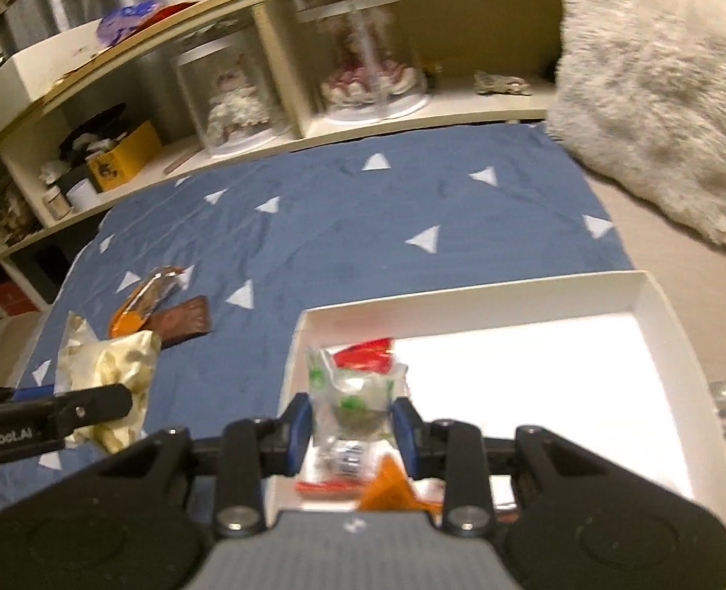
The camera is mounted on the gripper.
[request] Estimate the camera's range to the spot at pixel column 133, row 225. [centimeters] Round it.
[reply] Approx. 57 centimeters.
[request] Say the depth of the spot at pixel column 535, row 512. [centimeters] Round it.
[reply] Approx. 5 centimeters.
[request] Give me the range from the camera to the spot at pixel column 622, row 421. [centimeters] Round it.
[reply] Approx. 25 centimeters.
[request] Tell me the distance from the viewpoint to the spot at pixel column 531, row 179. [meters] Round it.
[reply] Approx. 0.45 meters.
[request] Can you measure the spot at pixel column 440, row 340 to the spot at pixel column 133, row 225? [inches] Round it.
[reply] Approx. 21 inches.
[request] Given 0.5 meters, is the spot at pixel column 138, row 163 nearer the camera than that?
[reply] Nope.
